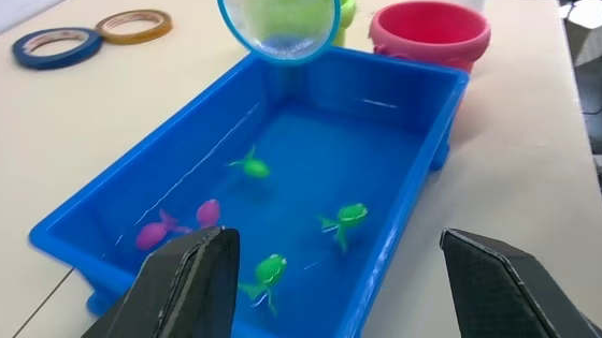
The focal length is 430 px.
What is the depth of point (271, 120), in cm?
40.8
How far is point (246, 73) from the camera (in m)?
0.36
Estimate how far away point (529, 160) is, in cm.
40.6
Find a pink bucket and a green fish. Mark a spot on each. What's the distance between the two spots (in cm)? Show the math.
Pink bucket: at (439, 32), depth ≈ 44.1 cm
Green fish: at (353, 215), depth ≈ 31.2 cm
Offset across the image ≈ 21.6 cm
Depth offset = 44.1 − 31.2 = 12.9 cm
Distance = √(offset across the image² + depth offset²) = √(21.6² + 12.9²) = 25.2 cm
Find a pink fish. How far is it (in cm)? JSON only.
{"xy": [209, 211], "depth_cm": 32.7}
